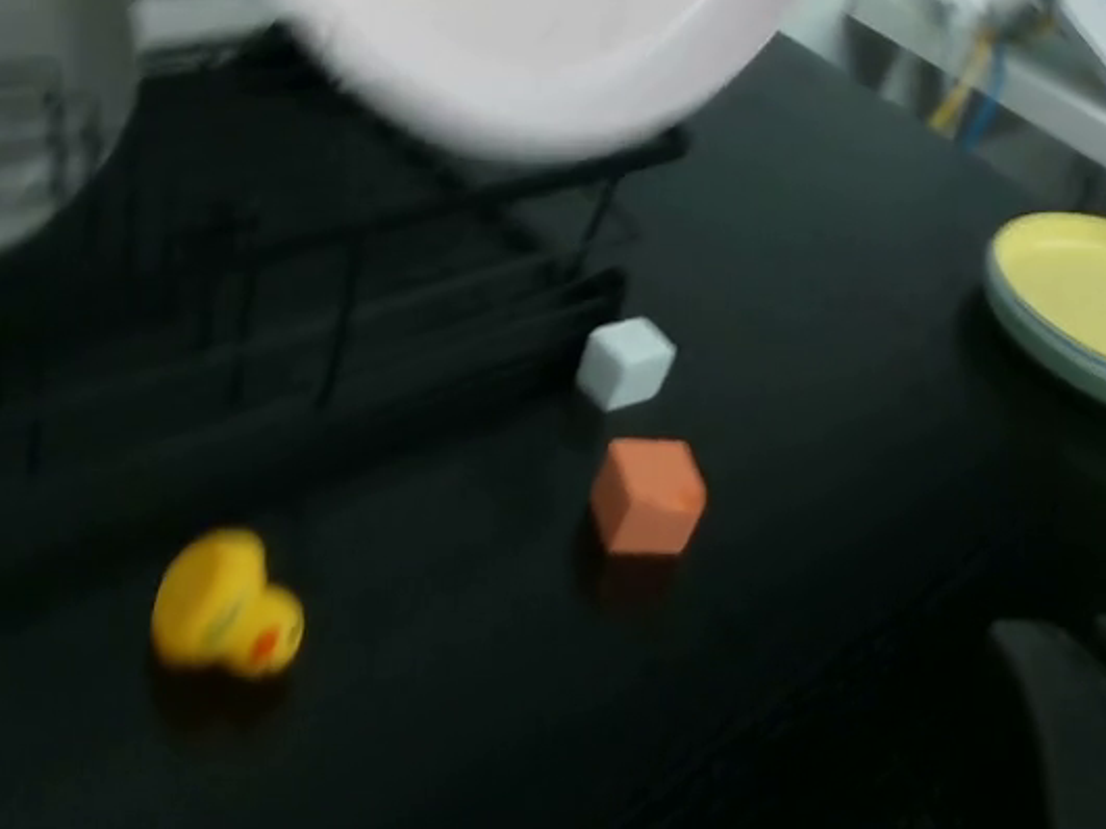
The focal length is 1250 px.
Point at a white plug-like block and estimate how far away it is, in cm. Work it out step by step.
Location: (630, 355)
Edges: (589, 398), (659, 329)
Size in pixels = sqrt((659 - 589)**2 + (398 - 329)**2) = 98 px
True size ~ 5.0 cm
Depth = focal length * true size / size in pixels = 1250 * 5.0 / 98 = 63.8 cm
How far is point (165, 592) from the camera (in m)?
0.441
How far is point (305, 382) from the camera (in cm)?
57.4
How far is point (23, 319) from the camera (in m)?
0.548
